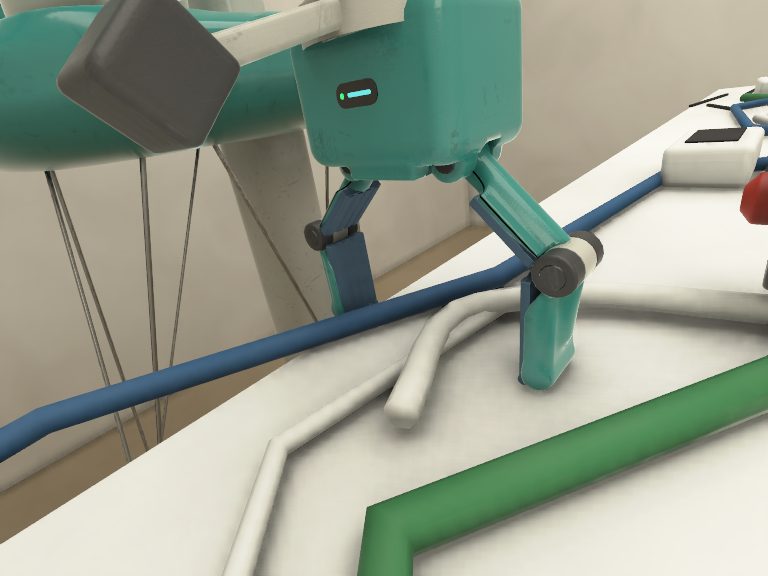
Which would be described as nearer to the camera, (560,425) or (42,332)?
(560,425)

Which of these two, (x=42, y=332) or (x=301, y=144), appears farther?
(x=42, y=332)

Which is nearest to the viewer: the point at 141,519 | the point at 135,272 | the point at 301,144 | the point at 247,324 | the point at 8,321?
the point at 141,519

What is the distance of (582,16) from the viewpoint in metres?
1.891

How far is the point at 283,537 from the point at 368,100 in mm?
134

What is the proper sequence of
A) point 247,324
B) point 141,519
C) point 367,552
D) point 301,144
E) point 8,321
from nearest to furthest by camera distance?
1. point 367,552
2. point 141,519
3. point 301,144
4. point 8,321
5. point 247,324

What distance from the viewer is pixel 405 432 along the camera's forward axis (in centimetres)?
14.5

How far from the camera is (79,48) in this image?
0.082 metres

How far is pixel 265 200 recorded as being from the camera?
676 millimetres

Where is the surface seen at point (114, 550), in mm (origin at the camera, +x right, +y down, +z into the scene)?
(-78, 76, 120)

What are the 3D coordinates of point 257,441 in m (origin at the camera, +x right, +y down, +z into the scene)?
(-0.046, 0.056, 0.152)

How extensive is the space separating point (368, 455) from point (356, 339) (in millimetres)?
75

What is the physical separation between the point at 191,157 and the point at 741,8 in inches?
82.07

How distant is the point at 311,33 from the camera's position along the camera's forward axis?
11.3 cm

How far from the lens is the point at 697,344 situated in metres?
0.165

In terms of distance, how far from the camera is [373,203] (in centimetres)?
205.4

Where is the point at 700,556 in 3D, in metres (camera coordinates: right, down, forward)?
(0.074, 0.063, 0.096)

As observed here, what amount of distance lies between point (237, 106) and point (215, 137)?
0.046 m

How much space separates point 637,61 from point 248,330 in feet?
6.681

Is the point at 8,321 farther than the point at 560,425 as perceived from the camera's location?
Yes

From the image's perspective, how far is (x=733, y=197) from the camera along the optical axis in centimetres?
31.4

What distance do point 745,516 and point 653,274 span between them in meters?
0.147

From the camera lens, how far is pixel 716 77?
1676 mm
